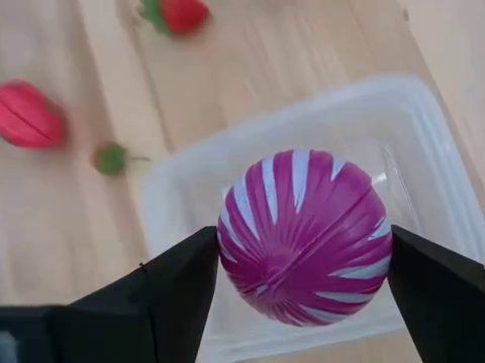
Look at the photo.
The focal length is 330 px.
What does the striped magenta fruit at pixel 305,237 measure across, in centimetres? 5.0 centimeters
Give me the direct distance from the small red strawberry at pixel 178,16 to the striped magenta fruit at pixel 305,237. Answer in centimetres. 22.1 centimeters
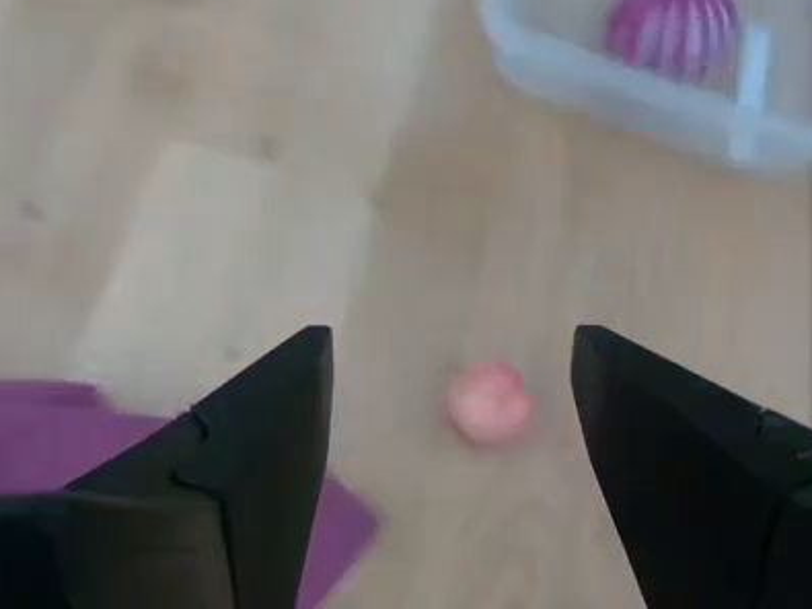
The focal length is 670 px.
What does the small pink fruit at pixel 490,406 measure across, in centimetres? 3.2 centimeters
